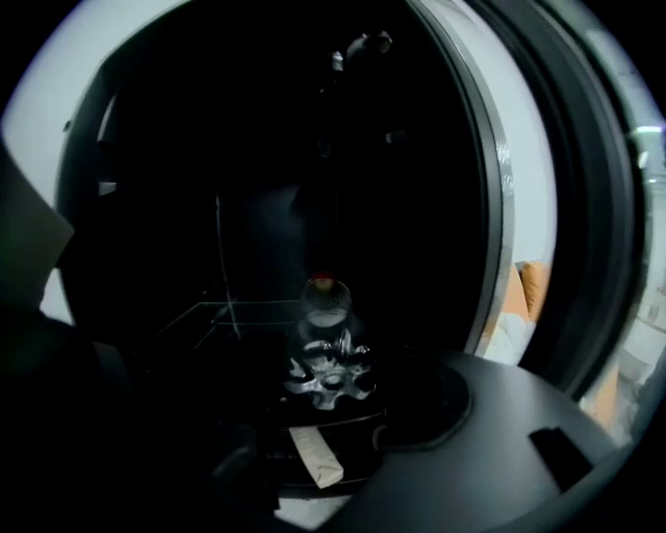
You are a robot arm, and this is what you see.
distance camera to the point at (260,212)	12.9 in
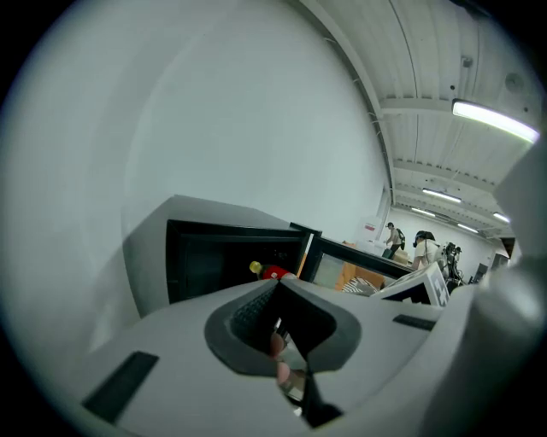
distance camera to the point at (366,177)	62.8 in
